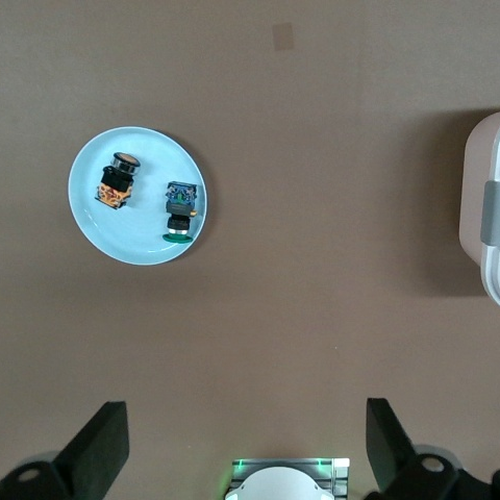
Looking at the image, how far left or right of the fingertips is the orange switch at x=117, y=182? Round it.
Left 8 inches
My fingers vs the plate at x=138, y=240: how far apart, left to right? Round it.
Left 7 inches
Which way in the onboard image, up or down, gets the tool pointing at the plate at x=138, y=240?
Up
Compute the up-down displacement of the orange switch at x=117, y=182 from the gripper's pointing axis in the tool frame. Round it.
Up 5 inches
What's the approach distance from the fingertips to the orange switch at x=117, y=182? Round it.
14 inches
